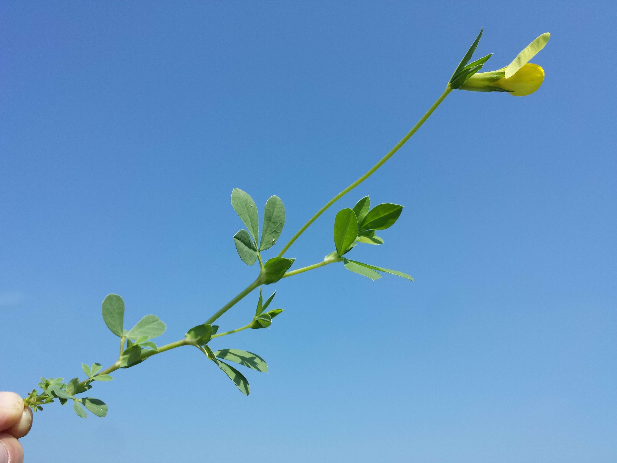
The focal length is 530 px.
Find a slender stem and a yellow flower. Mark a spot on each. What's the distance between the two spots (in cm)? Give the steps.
Slender stem: pixel (369, 171), depth: about 14.4 cm
Yellow flower: pixel (513, 73), depth: about 15.7 cm
Difference in the image plane: about 5.3 cm
Depth difference = 15.7 - 14.4 = 1.3 cm
Distance = sqrt(difference in the image plane^2 + depth difference^2) = sqrt(5.3^2 + 1.3^2) = 5.5 cm
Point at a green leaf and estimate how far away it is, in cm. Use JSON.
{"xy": [384, 270], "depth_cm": 16.1}
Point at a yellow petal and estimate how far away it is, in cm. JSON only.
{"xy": [523, 80], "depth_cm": 16.2}
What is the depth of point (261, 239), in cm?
16.4
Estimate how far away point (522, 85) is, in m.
0.163
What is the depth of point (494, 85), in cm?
16.0
